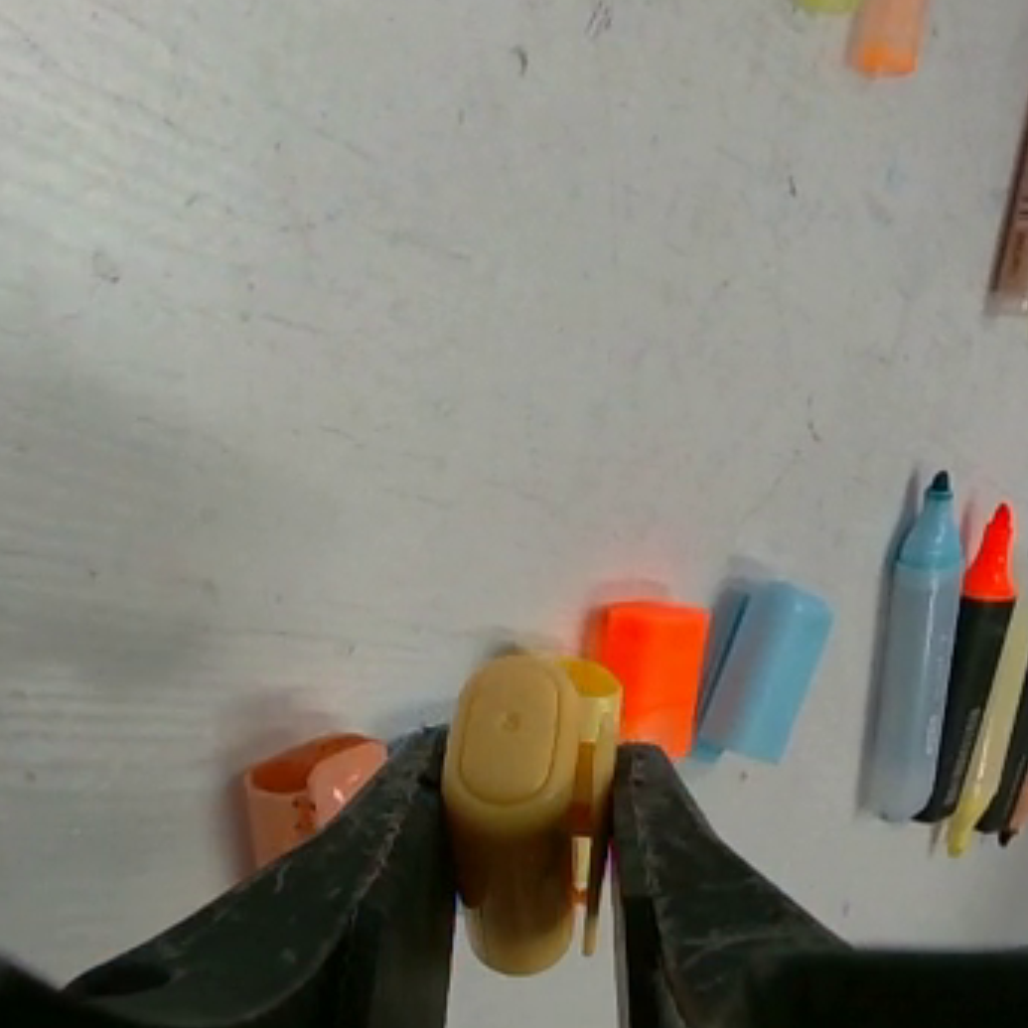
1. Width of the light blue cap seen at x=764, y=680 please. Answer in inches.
0.8 in
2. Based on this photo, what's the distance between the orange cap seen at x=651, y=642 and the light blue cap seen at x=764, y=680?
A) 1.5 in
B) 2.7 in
A
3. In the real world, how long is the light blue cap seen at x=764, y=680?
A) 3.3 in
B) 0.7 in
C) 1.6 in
C
